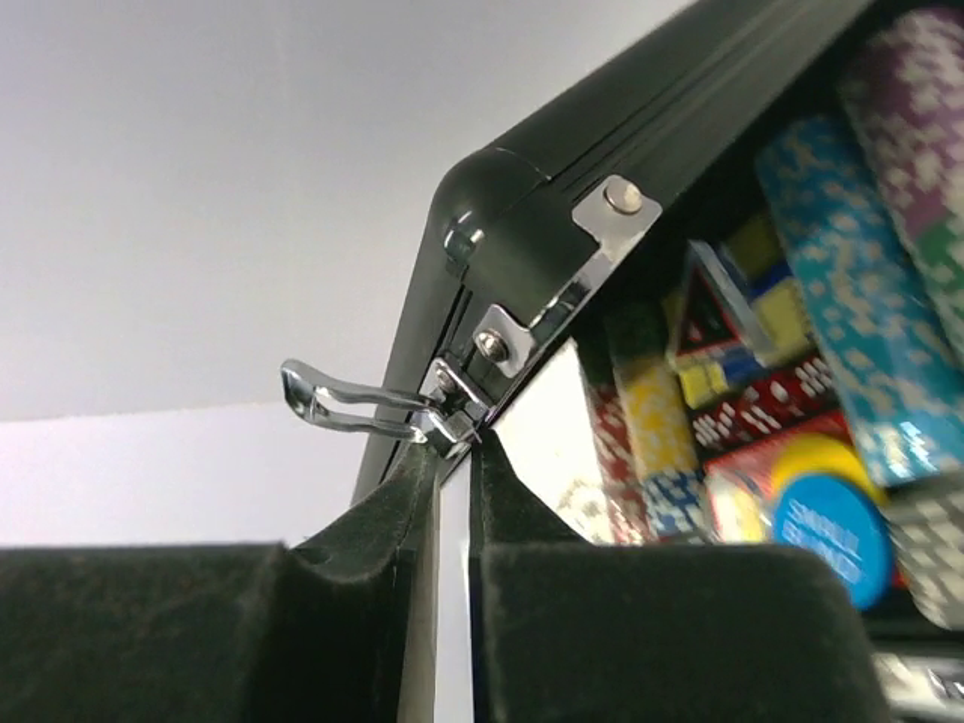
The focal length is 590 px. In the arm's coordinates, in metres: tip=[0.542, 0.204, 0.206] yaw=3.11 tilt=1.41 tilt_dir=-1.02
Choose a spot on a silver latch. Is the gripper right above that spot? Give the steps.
Silver latch: at (446, 410)
Where the gripper would land: (885, 433)
Error right in the image: about 0.008 m, after correcting for the viewing angle (in raw pixels, the point is left of the landing spot)
Error up in the image: about 0.008 m
Image right, in the arm's axes = (cos(yaw), sin(yaw)) = (cos(3.11), sin(3.11)) = (-1.000, 0.032)
Image up, in the arm's axes = (-sin(yaw), cos(yaw)) = (-0.032, -1.000)
Move = error right * image right + error up * image up = 0.008 * (-1.000, 0.032) + 0.008 * (-0.032, -1.000) = (-0.008, -0.008) m
Goal = tip + move = (0.542, 0.204) + (-0.008, -0.008) = (0.534, 0.196) m
Distance to move = sqrt((-0.008)^2 + (-0.008)^2) = 0.011 m
Lined up (within 0.02 m)? 0.011 < 0.02, so yes
